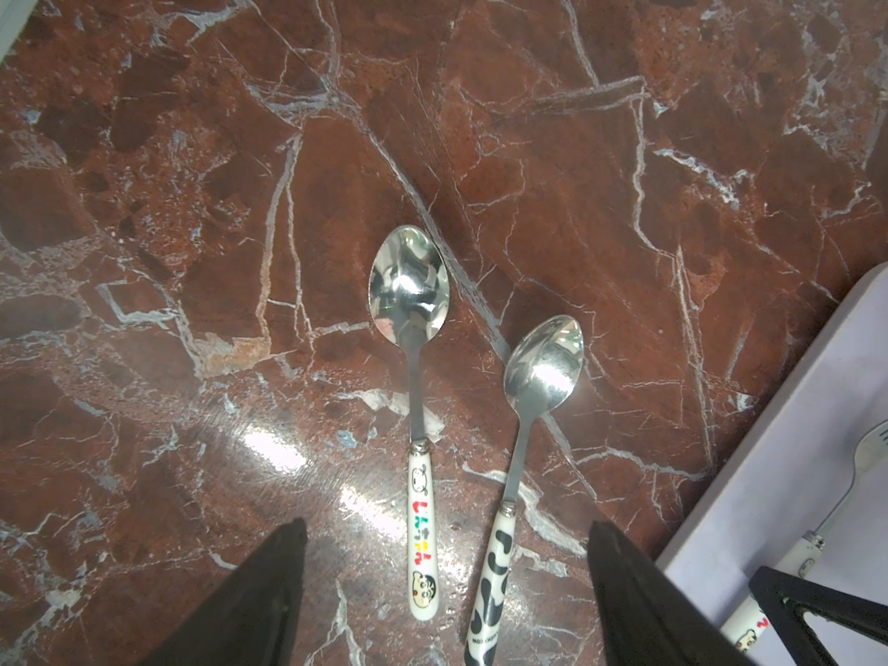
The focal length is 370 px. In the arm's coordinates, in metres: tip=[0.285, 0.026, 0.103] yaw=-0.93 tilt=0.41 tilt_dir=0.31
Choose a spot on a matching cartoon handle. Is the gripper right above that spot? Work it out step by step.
Matching cartoon handle: at (422, 533)
Spot straight below the gripper: (418, 423)
Error right in the picture ≈ 0.001 m
Error up in the picture ≈ -0.049 m
Picture right, in the arm's axes = (cos(yaw), sin(yaw)) = (cos(-0.93), sin(-0.93)) = (0.598, -0.802)
Picture up, in the arm's axes = (-sin(yaw), cos(yaw)) = (0.802, 0.598)
Move = error right × picture right + error up × picture up = 0.001 × (0.598, -0.802) + (-0.049) × (0.802, 0.598) = (-0.039, -0.030) m
New position = tip + move = (0.285, 0.026) + (-0.039, -0.030) = (0.246, -0.004) m
Distance to move = √((-0.039)² + (-0.030)²) = 0.049 m
Lined up (within 0.02 m)? 0.049 ≥ 0.02, so no
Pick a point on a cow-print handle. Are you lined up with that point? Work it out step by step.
Cow-print handle: at (493, 580)
Spot straight below the gripper: (418, 423)
Error right in the picture ≈ 0.037 m
Error up in the picture ≈ -0.075 m
Picture right, in the arm's axes = (cos(yaw), sin(yaw)) = (cos(-0.93), sin(-0.93)) = (0.598, -0.802)
Picture up, in the arm's axes = (-sin(yaw), cos(yaw)) = (0.802, 0.598)
Move = error right × picture right + error up × picture up = 0.037 × (0.598, -0.802) + (-0.075) × (0.802, 0.598) = (-0.038, -0.075) m
New position = tip + move = (0.285, 0.026) + (-0.038, -0.075) = (0.247, -0.049) m
Distance to move = √((-0.038)² + (-0.075)²) = 0.084 m
Lined up (within 0.02 m)? 0.084 ≥ 0.02, so no
